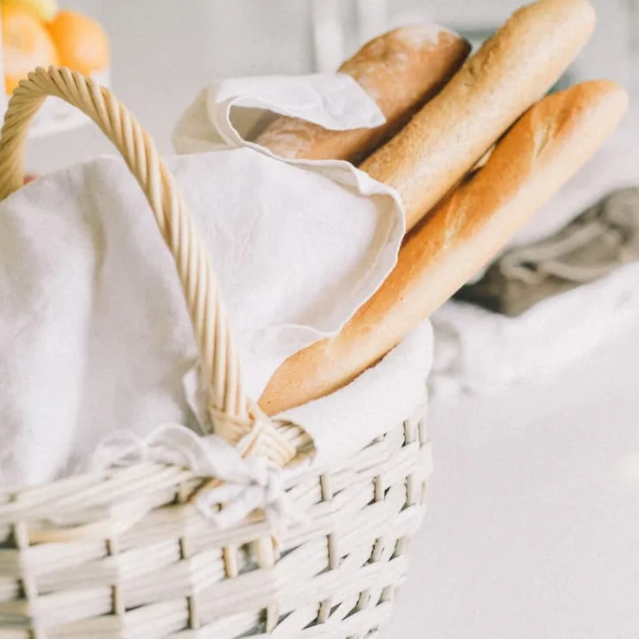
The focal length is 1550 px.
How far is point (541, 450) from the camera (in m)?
0.965
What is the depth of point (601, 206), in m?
1.147
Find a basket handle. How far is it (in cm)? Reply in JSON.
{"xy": [172, 231], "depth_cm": 72.1}
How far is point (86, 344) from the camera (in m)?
0.784
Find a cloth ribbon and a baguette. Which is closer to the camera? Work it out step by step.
Cloth ribbon: at (215, 465), depth ≈ 72.3 cm
Baguette: at (458, 238), depth ≈ 88.3 cm
Compare the depths: 72.3 < 88.3
Closer: cloth ribbon
